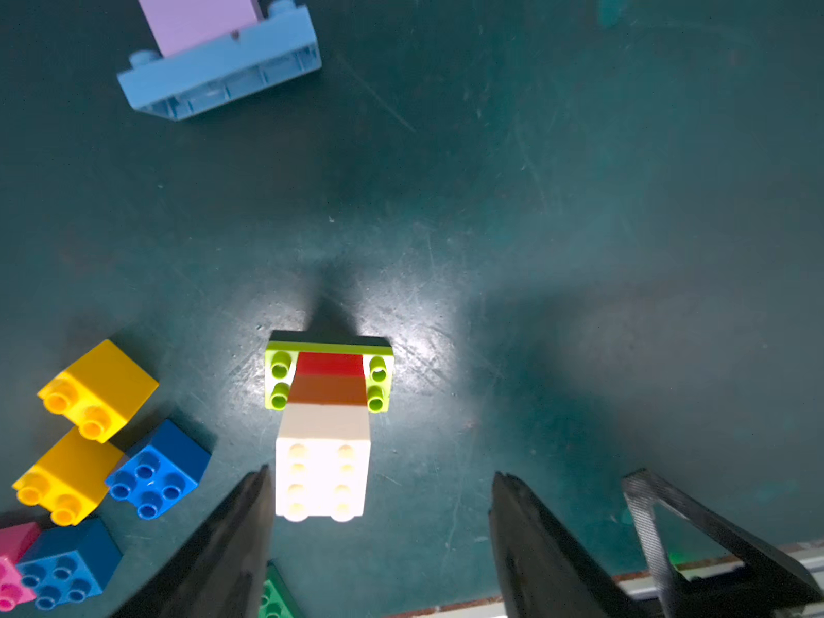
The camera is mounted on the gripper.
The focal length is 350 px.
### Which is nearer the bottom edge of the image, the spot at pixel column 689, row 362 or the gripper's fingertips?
the gripper's fingertips

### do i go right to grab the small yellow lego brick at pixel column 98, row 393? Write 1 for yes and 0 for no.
0

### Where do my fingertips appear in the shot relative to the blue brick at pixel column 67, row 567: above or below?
above

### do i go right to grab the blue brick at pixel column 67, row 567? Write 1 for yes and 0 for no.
0

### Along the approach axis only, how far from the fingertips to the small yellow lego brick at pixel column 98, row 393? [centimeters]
5.3

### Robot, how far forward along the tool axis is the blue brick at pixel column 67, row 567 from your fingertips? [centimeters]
3.9

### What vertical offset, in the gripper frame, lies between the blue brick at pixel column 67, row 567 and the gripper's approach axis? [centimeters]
down by 10.8

